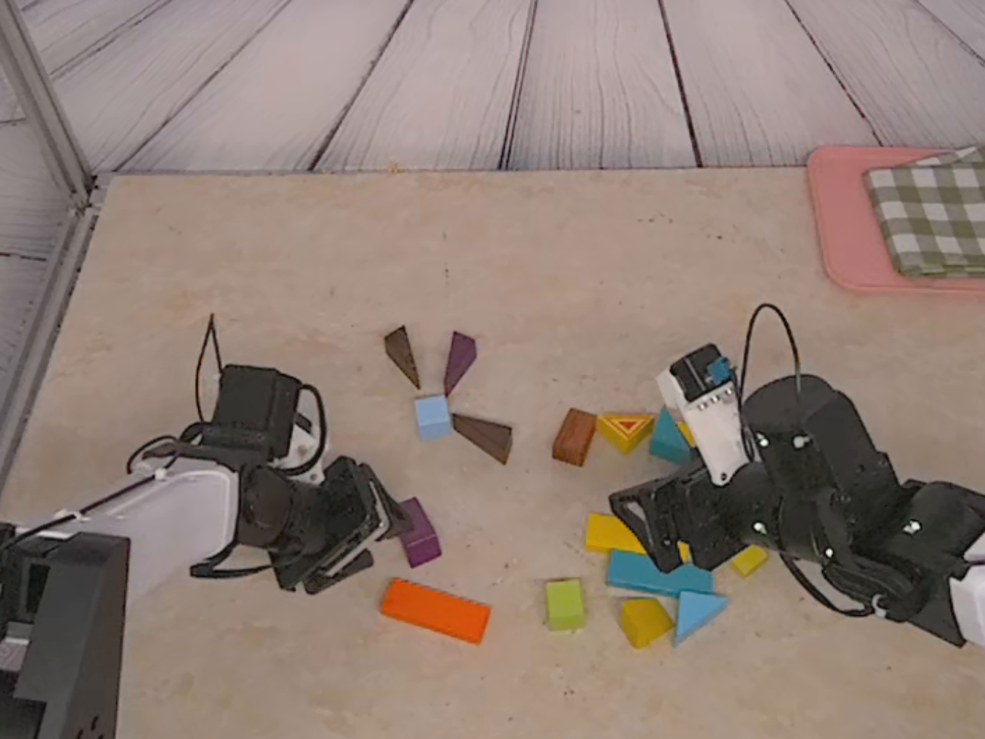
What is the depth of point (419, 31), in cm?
113.2
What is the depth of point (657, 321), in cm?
110.1
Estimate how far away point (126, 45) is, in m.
1.138
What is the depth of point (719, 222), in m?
1.198
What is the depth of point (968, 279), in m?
1.128
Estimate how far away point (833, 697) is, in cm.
85.5
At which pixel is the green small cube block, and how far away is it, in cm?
(565, 603), 88.0 cm
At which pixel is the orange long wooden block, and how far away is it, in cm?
(415, 605), 91.3 cm
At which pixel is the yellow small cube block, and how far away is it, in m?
(645, 622), 0.874 m
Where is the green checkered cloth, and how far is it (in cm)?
(953, 212), 118.0 cm
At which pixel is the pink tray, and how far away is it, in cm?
(846, 214), 119.9 cm
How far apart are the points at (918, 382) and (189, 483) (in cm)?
72.7
